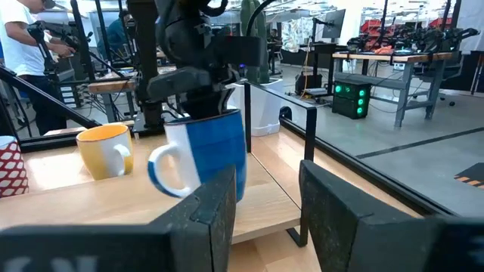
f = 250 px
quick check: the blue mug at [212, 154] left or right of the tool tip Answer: Left.
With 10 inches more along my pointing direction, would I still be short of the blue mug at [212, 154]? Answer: No.
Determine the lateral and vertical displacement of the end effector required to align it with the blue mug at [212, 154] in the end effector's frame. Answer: Left 1.7 inches, down 2.0 inches.
